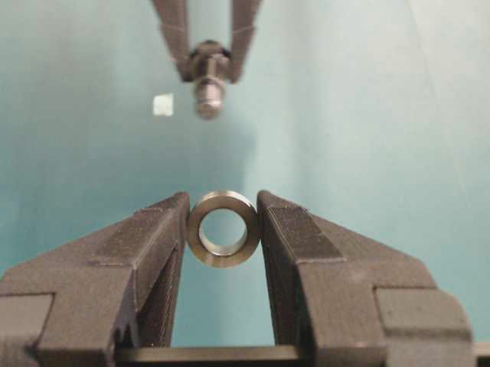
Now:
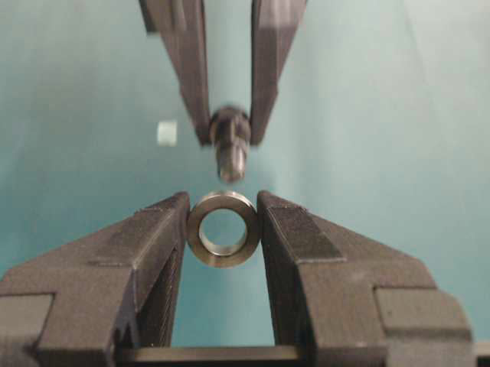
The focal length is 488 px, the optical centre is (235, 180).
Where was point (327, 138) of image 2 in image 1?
[316, 95]
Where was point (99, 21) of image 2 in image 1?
out of view
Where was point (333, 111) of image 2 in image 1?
[322, 69]
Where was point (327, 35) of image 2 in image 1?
out of view
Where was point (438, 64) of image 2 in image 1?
[428, 23]
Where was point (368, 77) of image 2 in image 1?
[358, 36]
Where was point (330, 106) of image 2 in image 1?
[319, 65]
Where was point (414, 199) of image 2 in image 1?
[403, 154]
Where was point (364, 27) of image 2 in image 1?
out of view
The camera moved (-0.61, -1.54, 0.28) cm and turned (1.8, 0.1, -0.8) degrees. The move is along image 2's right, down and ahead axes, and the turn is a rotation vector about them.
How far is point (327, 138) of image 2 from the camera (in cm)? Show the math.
In image 1: (316, 95)
Lens distortion: small
With the camera's turn undone = (316, 95) rotated by (-1.8, -0.1, 0.8) degrees = (316, 112)
Disparity in y = 112 - 138 = -26 px
Pixels from centre = 112 - 180 = -68 px
Depth = (focal length * move down - pixels from centre * move ahead) / disparity = (488 * (-1.54) - (-68) * 0.28) / (-26) = (-751.52 - (-19.04)) / (-26) = -732.48 / (-26) = 28.2 cm
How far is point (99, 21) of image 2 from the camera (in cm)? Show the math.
In image 1: out of view, so can't triangulate
Depth ≈ 31.8 cm
